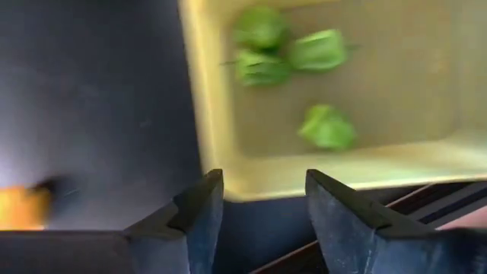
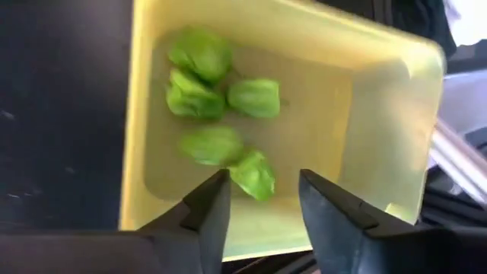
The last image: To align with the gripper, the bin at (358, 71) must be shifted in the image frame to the left.
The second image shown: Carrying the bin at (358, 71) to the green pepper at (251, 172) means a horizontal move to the left in the frame.
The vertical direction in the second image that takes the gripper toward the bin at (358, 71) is up.
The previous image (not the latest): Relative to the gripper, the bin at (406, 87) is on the right.
